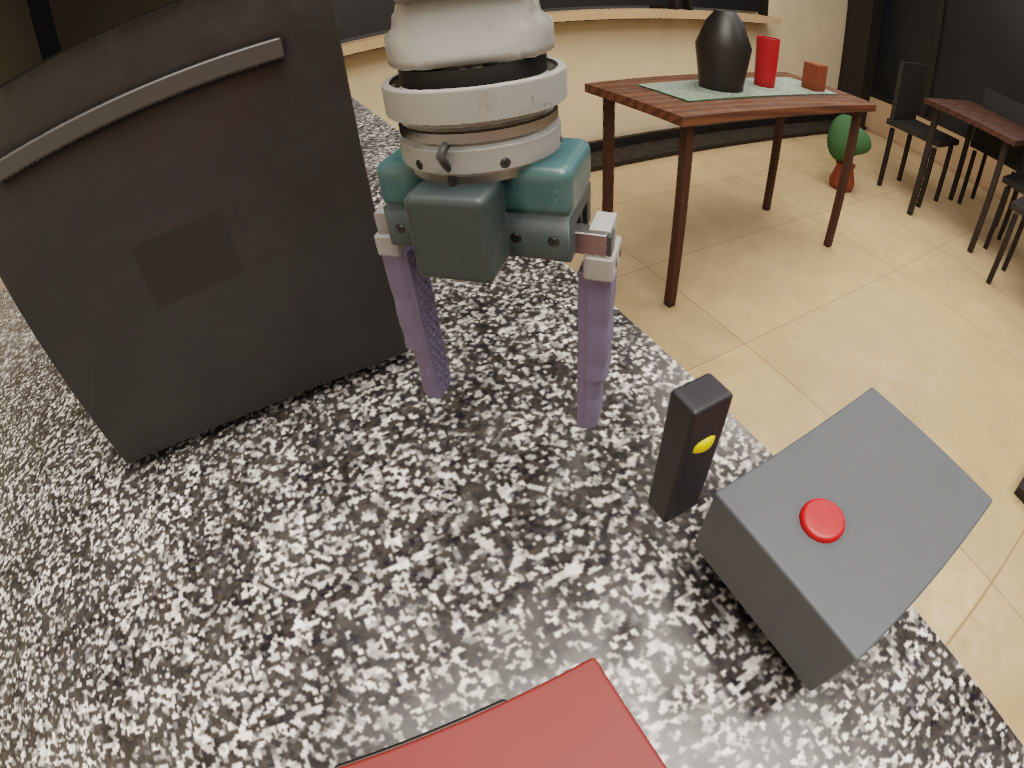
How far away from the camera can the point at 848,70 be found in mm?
3582

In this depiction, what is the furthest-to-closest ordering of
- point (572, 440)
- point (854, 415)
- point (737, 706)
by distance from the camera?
point (572, 440)
point (854, 415)
point (737, 706)

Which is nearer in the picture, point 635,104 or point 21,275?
point 21,275

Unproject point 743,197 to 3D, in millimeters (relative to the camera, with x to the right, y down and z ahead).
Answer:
(1323, -1066, 2710)

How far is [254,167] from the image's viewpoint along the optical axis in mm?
321

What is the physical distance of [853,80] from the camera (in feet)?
11.776

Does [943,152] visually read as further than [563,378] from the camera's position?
Yes

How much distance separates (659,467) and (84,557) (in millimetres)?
471

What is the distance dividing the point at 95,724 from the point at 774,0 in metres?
4.767

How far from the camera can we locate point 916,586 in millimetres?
207

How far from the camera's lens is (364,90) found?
2384 mm

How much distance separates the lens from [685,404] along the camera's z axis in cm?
19.5

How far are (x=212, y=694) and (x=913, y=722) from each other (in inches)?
17.82

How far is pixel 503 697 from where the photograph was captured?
27.3 cm

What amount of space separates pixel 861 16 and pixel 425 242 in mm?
5340

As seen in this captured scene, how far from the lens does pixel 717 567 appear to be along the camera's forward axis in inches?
11.36

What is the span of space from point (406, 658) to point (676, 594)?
175 millimetres

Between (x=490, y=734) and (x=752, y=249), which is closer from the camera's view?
(x=490, y=734)

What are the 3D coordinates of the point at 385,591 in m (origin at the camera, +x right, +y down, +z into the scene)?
(-0.084, 0.138, 0.328)

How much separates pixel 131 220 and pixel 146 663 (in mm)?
317

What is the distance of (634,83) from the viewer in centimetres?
176.1

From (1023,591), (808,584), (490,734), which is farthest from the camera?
(1023,591)

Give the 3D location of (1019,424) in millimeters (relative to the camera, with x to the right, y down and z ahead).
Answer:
(1960, 156, 1380)
